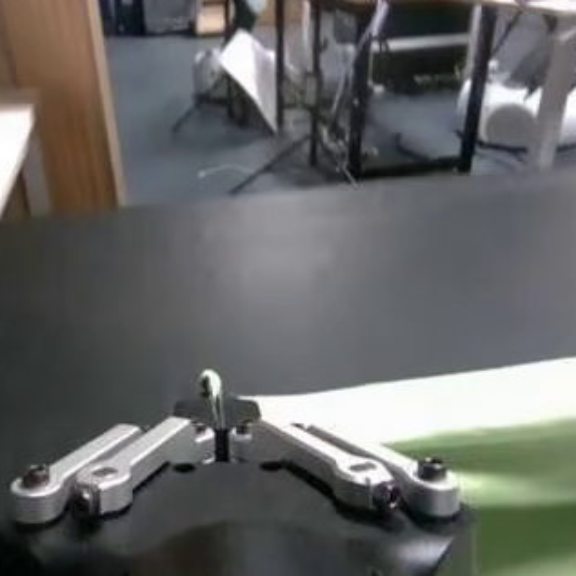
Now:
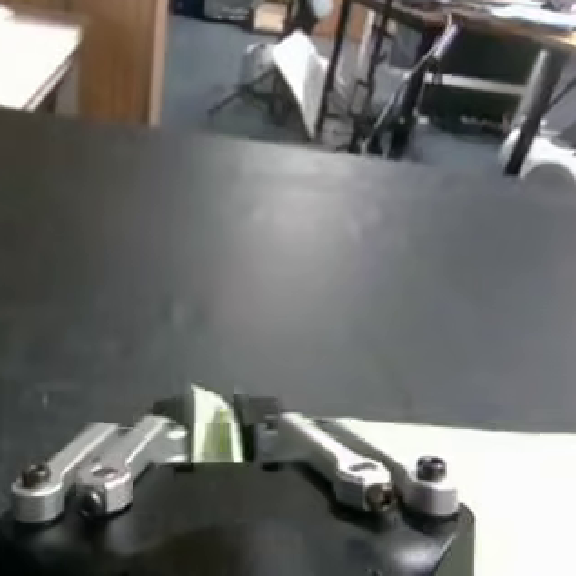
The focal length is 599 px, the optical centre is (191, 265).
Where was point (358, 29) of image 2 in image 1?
[297, 17]
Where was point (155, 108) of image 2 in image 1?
[116, 159]
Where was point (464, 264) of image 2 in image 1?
[409, 284]
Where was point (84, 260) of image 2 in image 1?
[81, 365]
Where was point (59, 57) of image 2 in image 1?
[18, 145]
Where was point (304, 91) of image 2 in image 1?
[258, 89]
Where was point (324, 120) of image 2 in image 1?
[283, 112]
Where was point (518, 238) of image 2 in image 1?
[456, 244]
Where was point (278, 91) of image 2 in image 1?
[234, 94]
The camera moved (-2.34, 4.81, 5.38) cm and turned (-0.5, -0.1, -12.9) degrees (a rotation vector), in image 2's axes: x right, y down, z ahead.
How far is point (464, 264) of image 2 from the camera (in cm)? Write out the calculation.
In image 1: (409, 284)
Lens distortion: small
Corrected for the turn = (409, 284) rotated by (0.5, 0.1, 12.9) degrees = (401, 327)
Shift in x = 401 − 464 = -63 px
Pixels from centre = 401 − 191 = 210 px
Depth = (focal length × move right − pixels from centre × move ahead) ÷ shift = (599 × (-2.34) − 210 × 5.38) ÷ (-63) = (-1401.66 − 1129.8) ÷ (-63) = -2531.46 ÷ (-63) = 40.2 cm
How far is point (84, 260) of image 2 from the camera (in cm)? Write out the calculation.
In image 1: (81, 365)
Lens distortion: small
Corrected for the turn = (81, 365) rotated by (0.5, 0.1, 12.9) degrees = (63, 333)
Shift in y = 333 − 260 = 73 px
Pixels from centre = 333 − 265 = 68 px
Depth = (focal length × move down − pixels from centre × move ahead) ÷ shift = (599 × 4.81 − 68 × 5.38) ÷ 73 = (2881.19 − 365.84) ÷ 73 = 2515.35 ÷ 73 = 34.5 cm
